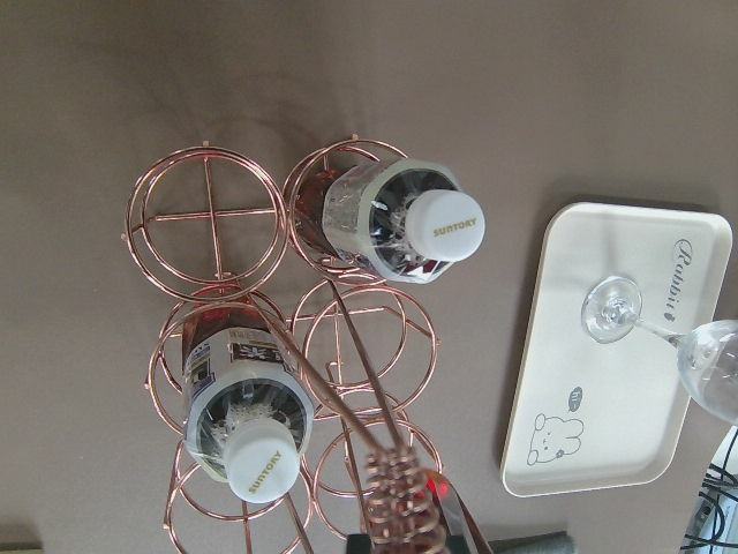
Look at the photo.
Q1. The spot at (504,532) vs the spot at (705,372): is the first one farther from the camera? Answer in JSON.
A1. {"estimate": true}

Q2. Taking 900mm as the threshold, is the spot at (611,127) beyond it from the camera? Answer in JSON.
A2. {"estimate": false}

Q3. Given the spot at (629,142) and the spot at (295,177), return the one closer to the camera. Answer in JSON.
A3. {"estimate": "spot at (295,177)"}

Q4. Give me the range from the camera to the spot at (674,251). Use mm. Answer in JSON.
A4. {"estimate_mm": 539}

Q5. Depth estimate for the spot at (102,466), please. Use mm. Answer in JSON.
A5. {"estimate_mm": 429}

